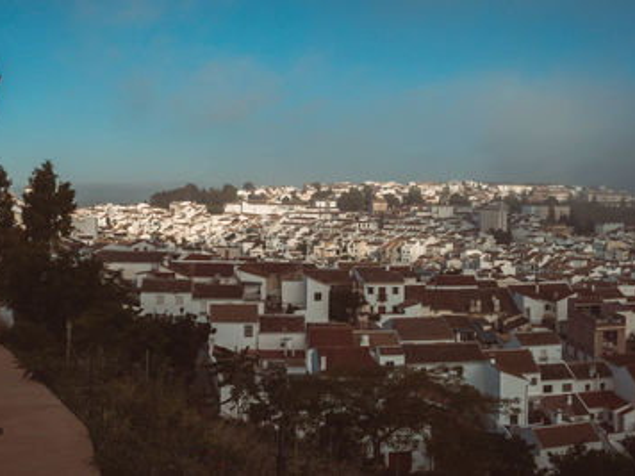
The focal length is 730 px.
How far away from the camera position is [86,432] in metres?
6.28

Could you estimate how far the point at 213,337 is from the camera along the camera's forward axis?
3099 centimetres

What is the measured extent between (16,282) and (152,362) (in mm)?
3499

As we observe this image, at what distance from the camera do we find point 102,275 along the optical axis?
14.2 m

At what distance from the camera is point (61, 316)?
1325 cm

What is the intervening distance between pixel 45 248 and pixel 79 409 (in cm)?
1042

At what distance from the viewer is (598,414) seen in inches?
1266

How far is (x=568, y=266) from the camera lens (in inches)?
3265

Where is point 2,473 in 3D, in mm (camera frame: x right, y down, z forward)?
(-2242, 1683, 4978)

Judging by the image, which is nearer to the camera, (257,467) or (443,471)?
(257,467)

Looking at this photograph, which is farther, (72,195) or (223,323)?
(223,323)

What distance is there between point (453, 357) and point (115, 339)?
2206cm

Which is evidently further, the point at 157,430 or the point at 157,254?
the point at 157,254

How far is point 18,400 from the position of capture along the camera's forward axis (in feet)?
24.5

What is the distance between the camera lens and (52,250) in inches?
734

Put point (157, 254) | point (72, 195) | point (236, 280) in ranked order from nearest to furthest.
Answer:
point (72, 195) → point (236, 280) → point (157, 254)

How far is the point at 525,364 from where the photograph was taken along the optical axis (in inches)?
1252

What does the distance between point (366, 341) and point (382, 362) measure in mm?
2627

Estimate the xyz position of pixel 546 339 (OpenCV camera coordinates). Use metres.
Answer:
(11.29, 5.06, 37.54)

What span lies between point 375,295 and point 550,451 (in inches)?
731

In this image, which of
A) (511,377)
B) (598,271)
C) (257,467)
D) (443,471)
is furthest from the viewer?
(598,271)

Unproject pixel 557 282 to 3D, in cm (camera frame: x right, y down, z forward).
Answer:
(1700, 319, 5407)

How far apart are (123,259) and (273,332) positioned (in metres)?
18.3
